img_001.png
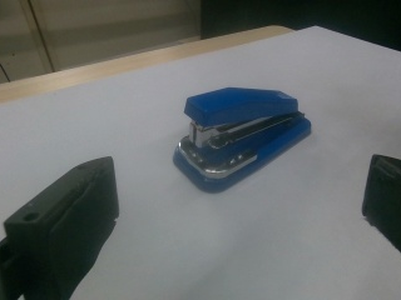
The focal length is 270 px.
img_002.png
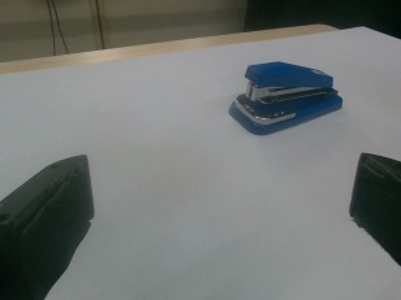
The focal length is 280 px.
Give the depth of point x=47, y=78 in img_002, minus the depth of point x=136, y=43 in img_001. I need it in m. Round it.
-1.19 m

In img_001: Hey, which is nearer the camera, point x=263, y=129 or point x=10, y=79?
point x=263, y=129

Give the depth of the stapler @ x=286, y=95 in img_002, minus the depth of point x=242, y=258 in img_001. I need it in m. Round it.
0.13 m

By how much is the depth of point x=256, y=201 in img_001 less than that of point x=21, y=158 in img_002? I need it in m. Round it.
0.04 m

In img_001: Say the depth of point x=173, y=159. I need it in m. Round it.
0.22 m

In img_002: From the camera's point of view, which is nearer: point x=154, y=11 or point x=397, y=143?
point x=397, y=143

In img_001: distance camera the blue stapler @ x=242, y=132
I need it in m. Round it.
0.21 m

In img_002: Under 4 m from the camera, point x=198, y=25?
yes

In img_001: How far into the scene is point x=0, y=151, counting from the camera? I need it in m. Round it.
0.23 m

